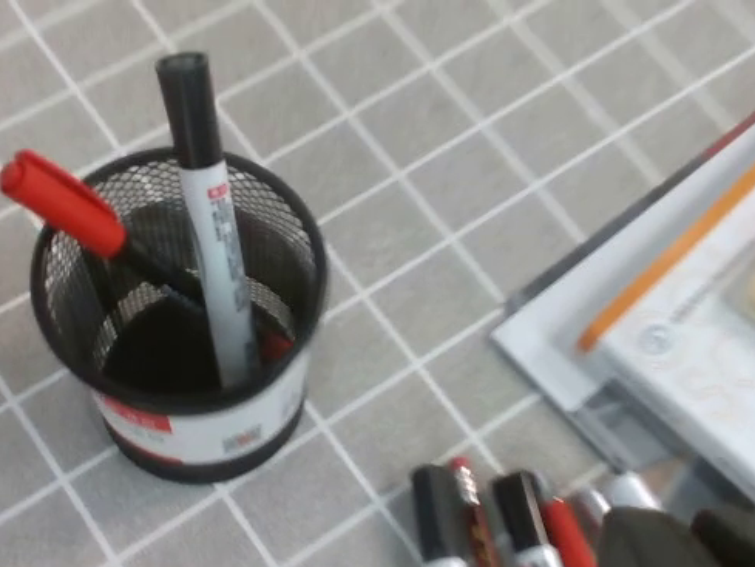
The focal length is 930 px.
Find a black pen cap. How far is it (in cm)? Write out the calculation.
Position in the image: (184, 84)
Endpoints: (166, 116), (215, 106)
Apparent span = √((215 - 166)² + (116 - 106)²) = 50 px
Actual span ≈ 1.3 cm
Distance from the camera = focal length × actual span / apparent span = 930 × 1.3 / 50 = 24.2 cm
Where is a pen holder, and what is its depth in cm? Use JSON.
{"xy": [130, 336], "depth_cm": 37.2}
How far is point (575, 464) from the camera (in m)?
0.375
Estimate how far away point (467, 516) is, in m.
0.359
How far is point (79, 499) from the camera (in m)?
0.363
